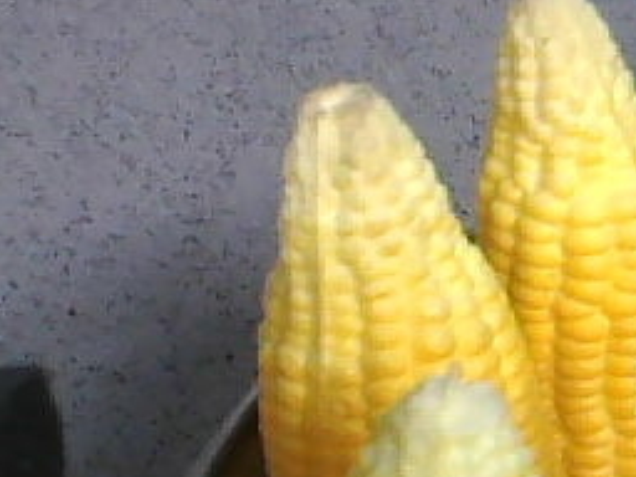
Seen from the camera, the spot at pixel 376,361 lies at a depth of 18 centimeters.
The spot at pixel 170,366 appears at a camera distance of 36 centimeters.
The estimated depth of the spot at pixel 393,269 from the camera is 18 centimeters.
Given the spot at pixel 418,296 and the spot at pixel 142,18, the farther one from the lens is the spot at pixel 142,18.
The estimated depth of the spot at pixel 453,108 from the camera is 44 centimeters.
